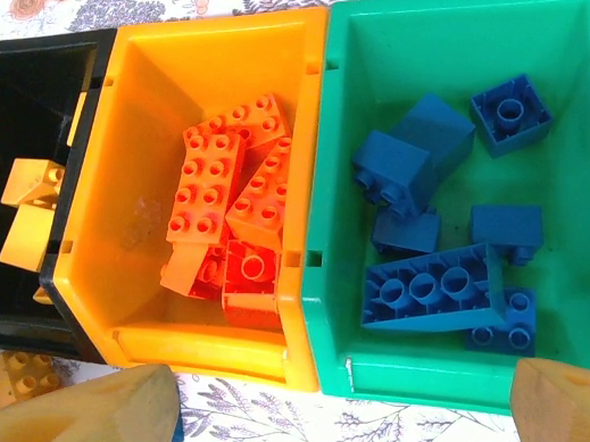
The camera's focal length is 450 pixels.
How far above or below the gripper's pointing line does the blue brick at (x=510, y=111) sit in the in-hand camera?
up 2.1 centimetres
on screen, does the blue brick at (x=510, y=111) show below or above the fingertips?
above
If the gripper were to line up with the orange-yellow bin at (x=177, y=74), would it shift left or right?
left
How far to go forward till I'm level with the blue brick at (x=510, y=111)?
16.7 centimetres
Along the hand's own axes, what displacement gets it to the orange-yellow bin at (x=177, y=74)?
left 9.5 centimetres; up 3.6 centimetres; forward 20.2 centimetres
